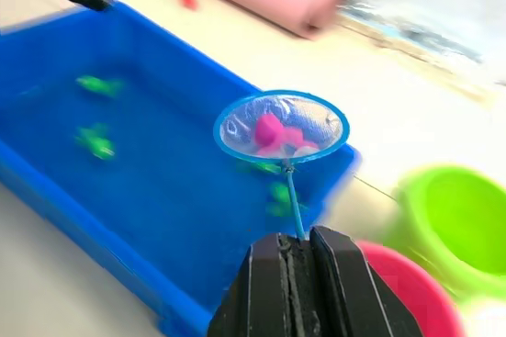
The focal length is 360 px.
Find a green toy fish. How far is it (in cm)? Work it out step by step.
Pixel: (107, 88)
Edge pixels: (78, 82), (118, 89)
Apparent size = sqrt((118 - 78)**2 + (89 - 82)**2) = 41 px
True size ~ 3.8 cm
Depth = focal length * true size / apparent size = 360 * 3.8 / 41 = 33.4 cm
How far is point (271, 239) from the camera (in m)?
0.081
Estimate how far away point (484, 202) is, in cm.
30.9
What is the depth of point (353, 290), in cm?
6.5
